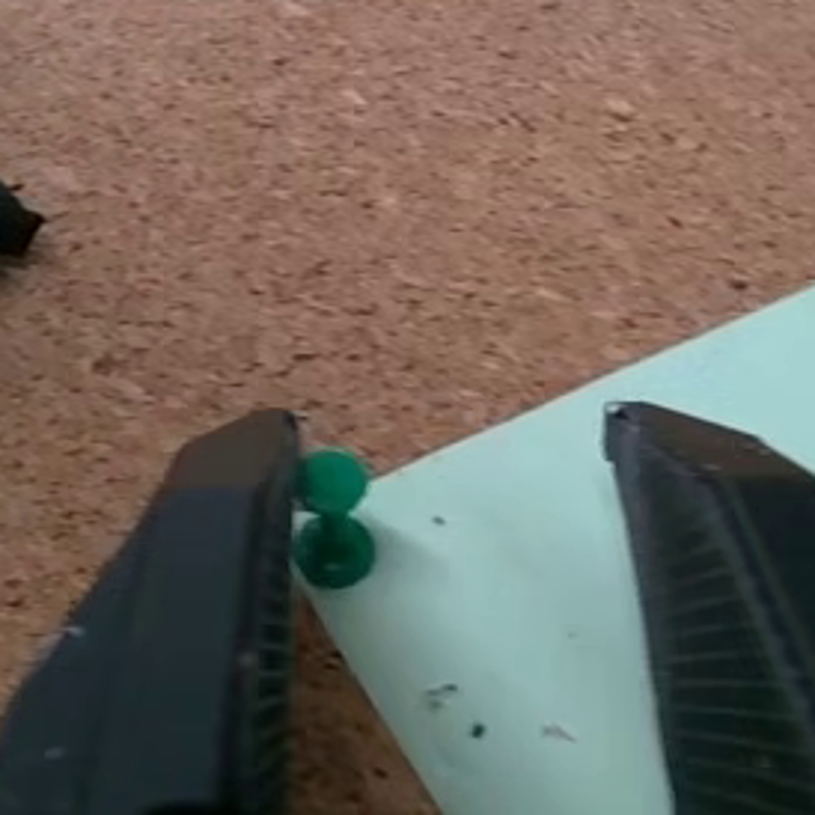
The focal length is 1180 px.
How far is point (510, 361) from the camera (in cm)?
12.3
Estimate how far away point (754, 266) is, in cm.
13.2
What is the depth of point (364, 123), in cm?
15.3
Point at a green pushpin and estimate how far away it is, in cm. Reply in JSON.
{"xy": [331, 486], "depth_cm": 10.1}
